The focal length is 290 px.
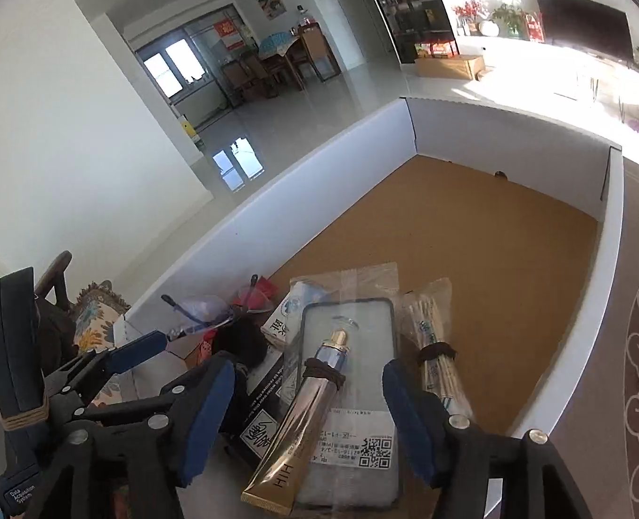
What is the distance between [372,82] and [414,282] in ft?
10.530

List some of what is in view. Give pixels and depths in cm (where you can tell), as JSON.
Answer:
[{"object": "gold cosmetic tube", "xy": [301, 423]}, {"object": "box", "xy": [612, 268]}, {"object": "bagged phone case", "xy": [354, 343], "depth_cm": 18.5}]

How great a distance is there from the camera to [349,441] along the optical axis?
14.3 centimetres

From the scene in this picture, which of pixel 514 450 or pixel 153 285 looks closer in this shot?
pixel 514 450

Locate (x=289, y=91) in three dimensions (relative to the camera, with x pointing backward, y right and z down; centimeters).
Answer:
(-387.5, -41.9, -257.2)

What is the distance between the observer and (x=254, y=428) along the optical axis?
176mm

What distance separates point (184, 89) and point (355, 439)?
17.529 feet

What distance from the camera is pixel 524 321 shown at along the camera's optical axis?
0.195 meters

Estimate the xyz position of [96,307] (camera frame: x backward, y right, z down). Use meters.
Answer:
(-0.764, -0.758, 0.143)

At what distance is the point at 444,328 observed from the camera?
0.731ft

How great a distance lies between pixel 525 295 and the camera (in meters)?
0.209

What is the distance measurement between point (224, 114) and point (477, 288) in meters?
5.204

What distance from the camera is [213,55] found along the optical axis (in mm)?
3805

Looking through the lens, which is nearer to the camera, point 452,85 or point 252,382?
point 252,382

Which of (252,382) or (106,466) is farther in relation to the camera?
(252,382)

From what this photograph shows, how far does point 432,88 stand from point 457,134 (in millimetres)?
2322

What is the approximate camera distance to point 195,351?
279 millimetres

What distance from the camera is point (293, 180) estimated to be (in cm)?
30.3
